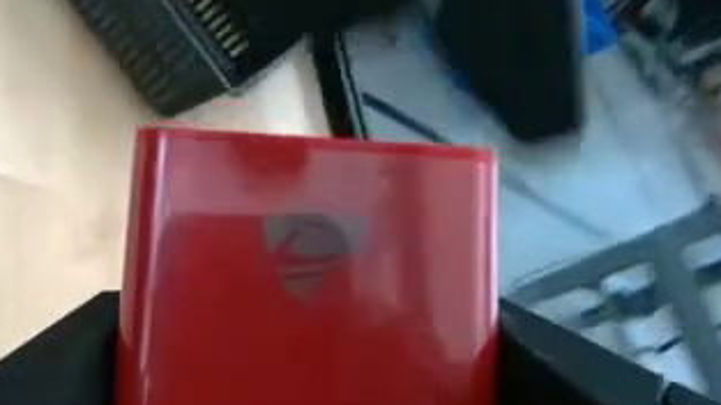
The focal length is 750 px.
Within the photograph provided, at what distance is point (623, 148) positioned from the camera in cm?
493.4

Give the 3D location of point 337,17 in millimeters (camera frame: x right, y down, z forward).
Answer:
(-2, -15, 61)

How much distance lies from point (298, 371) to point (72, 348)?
25mm

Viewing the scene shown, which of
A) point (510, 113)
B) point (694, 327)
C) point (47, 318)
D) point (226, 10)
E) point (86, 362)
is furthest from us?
point (694, 327)

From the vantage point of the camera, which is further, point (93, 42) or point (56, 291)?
point (93, 42)

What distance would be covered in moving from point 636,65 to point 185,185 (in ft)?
19.264

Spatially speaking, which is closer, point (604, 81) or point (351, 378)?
point (351, 378)

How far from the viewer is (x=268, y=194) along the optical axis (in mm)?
85

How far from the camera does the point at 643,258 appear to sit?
8.695ft

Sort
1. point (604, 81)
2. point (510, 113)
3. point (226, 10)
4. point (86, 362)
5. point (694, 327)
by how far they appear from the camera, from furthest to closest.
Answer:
point (604, 81)
point (694, 327)
point (226, 10)
point (510, 113)
point (86, 362)

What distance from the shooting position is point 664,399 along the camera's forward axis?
7.7 cm

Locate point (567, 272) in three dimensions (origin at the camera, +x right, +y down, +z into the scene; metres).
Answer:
(0.714, 0.250, 2.837)

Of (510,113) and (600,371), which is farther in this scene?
(510,113)

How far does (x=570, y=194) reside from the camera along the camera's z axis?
12.704 feet

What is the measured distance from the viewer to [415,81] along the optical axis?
10.084 feet

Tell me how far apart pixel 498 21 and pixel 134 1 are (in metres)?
0.263

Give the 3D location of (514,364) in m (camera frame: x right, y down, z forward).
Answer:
(0.017, 0.019, 0.090)

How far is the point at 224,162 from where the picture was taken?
84 millimetres

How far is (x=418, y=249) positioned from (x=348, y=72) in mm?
460

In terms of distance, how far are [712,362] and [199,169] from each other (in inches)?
104.80

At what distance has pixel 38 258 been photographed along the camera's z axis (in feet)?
0.915

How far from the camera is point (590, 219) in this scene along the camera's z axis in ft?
12.906

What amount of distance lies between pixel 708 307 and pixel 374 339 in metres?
2.668
